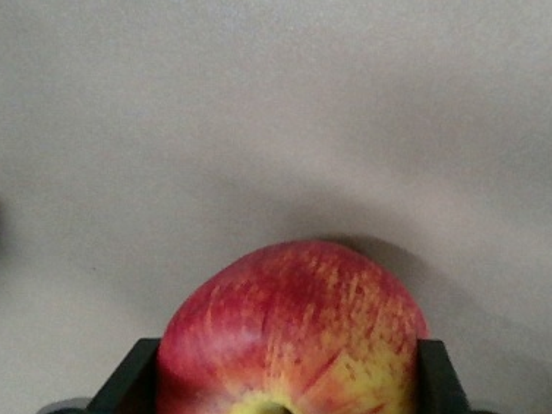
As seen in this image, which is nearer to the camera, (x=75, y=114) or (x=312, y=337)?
(x=312, y=337)

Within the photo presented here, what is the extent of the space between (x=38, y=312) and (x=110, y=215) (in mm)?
54

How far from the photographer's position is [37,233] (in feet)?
0.71

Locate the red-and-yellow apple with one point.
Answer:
[289,375]

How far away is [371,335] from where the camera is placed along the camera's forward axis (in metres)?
0.13

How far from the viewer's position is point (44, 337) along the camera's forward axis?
231 millimetres

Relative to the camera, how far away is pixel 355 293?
5.56 inches

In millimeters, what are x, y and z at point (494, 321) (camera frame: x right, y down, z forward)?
(70, 37, 180)

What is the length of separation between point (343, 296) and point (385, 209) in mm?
48

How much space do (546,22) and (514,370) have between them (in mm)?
111

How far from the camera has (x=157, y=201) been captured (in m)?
0.20

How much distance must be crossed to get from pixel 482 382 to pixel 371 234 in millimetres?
63

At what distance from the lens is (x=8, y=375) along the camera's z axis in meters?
0.24

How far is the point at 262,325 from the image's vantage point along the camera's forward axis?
133 mm

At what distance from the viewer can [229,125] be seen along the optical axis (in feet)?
0.60

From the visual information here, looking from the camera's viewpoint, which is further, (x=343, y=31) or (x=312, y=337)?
(x=343, y=31)

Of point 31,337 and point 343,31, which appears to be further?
point 31,337

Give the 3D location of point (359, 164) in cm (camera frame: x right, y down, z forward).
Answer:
(2.6, -1.3, 17.6)
